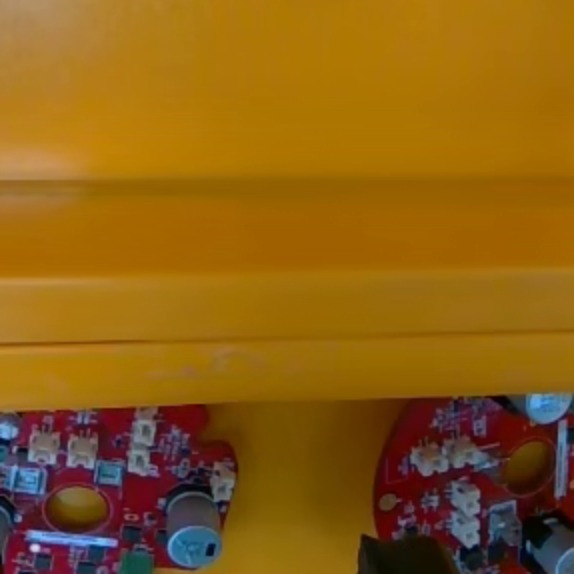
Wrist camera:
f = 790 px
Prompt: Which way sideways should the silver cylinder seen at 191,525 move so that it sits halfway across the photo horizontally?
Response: Right.

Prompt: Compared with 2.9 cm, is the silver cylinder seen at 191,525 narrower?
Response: Yes.

